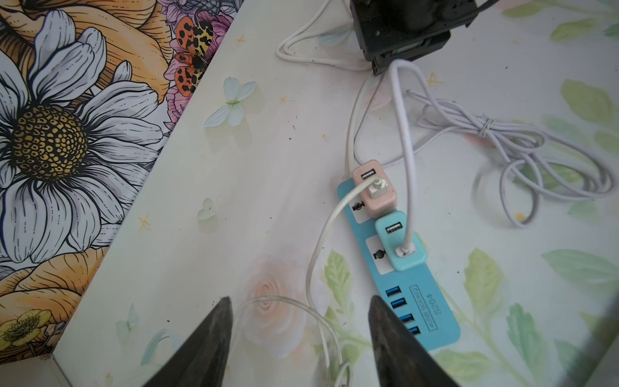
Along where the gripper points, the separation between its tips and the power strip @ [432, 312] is 57 millimeters.
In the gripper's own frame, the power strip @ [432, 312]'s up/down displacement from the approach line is 84 millimeters down.
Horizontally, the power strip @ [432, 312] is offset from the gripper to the right.
